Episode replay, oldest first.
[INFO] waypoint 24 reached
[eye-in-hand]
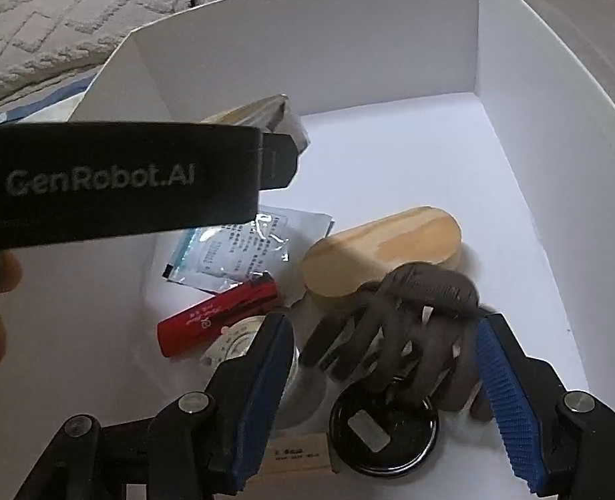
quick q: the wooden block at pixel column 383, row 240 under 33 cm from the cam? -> yep
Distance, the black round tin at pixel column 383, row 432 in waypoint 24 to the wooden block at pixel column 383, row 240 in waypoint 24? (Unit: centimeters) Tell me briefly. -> approx 9.7 cm
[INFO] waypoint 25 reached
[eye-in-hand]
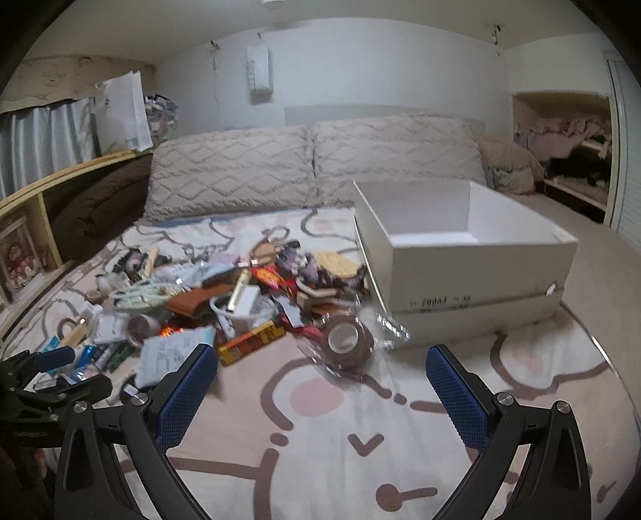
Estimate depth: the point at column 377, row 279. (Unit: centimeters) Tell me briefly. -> 26.7 cm, roughly.
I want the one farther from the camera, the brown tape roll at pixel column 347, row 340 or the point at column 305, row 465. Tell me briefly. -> That's the brown tape roll at pixel column 347, row 340.
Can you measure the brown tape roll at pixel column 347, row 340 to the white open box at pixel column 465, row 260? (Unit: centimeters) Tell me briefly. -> Roughly 12.6 cm.
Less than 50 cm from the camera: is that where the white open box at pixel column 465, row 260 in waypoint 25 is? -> yep
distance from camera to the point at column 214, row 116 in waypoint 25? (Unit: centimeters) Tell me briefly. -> About 108.2 cm.
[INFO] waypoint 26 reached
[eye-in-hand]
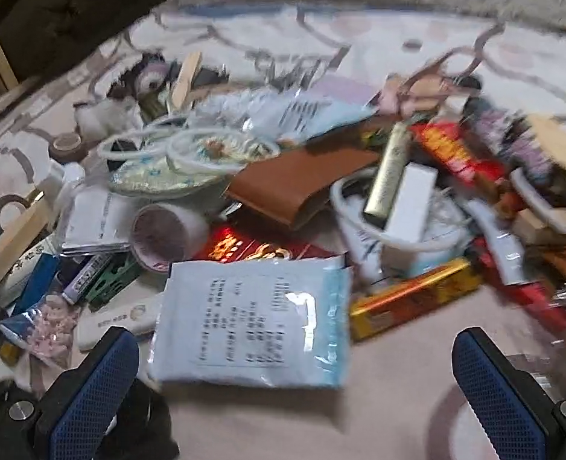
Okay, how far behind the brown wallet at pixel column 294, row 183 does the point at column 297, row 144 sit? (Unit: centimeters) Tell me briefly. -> Depth difference is 5.0 cm.
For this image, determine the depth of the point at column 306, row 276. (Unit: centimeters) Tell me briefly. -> Roughly 17.4 cm from the viewpoint.
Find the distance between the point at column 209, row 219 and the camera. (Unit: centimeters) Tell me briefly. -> 22.8 cm, roughly.
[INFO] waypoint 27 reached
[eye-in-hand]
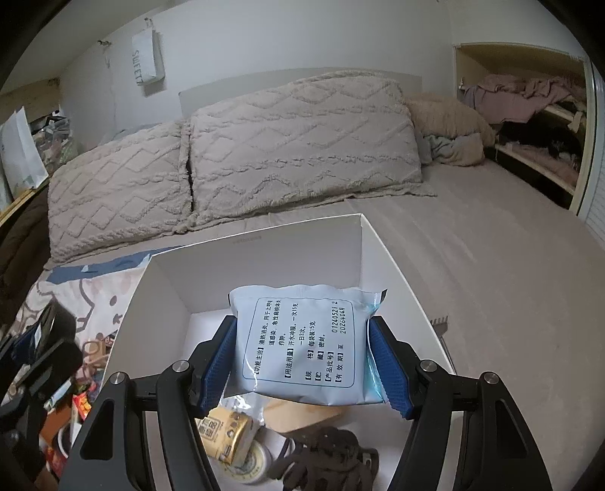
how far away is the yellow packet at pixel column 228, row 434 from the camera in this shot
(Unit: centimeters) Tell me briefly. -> About 15.1 cm from the camera.
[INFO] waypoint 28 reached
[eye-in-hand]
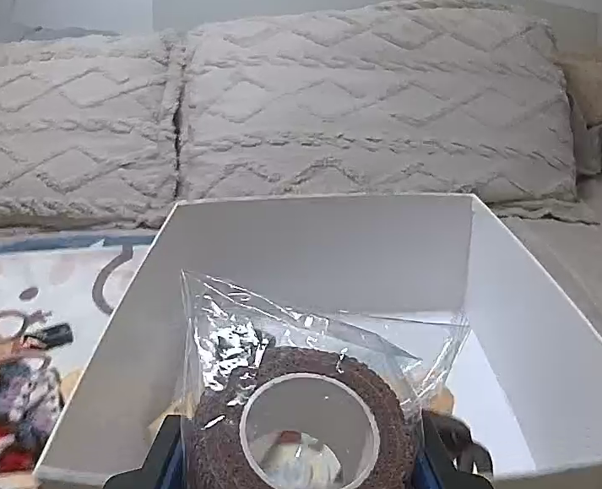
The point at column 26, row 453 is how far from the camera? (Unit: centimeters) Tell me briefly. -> Roughly 27.9 cm from the viewpoint.
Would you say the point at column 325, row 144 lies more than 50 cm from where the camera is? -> yep
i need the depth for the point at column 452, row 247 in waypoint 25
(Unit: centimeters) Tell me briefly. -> Approximately 18.2 cm.
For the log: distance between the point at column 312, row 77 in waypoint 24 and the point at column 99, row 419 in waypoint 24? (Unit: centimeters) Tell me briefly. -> Roughly 27.1 cm.
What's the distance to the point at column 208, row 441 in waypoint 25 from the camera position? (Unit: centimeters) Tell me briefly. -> The camera is 15.1 cm from the point at column 208, row 441 in waypoint 25.
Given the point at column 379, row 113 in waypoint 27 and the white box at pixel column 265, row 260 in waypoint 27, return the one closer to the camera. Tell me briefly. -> The white box at pixel column 265, row 260 in waypoint 27 sits closer.
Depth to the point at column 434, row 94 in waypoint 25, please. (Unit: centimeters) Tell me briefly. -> I'd estimate 97.7 cm.
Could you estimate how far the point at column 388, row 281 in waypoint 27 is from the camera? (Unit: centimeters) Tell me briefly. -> Depth: 20.1 cm.
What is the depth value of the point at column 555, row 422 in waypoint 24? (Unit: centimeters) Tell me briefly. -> Approximately 6.6 cm.
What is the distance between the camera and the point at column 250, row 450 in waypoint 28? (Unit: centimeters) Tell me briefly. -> About 9.4 cm.
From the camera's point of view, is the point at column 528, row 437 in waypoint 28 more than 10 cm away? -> yep
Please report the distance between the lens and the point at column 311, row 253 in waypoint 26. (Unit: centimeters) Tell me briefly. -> Looks like 19.6 cm.
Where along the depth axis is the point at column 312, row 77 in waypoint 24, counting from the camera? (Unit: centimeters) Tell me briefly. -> About 29.4 cm from the camera.
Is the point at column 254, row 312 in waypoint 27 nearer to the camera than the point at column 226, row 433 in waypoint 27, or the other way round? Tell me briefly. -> Should be the point at column 254, row 312 in waypoint 27.
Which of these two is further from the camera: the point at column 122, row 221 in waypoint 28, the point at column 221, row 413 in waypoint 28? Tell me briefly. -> Looks like the point at column 122, row 221 in waypoint 28.
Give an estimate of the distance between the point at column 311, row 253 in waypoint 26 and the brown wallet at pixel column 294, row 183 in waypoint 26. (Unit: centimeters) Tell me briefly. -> Straight line: 4.0 cm.
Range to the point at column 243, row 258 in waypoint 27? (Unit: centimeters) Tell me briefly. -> Somewhere near 26.4 cm.
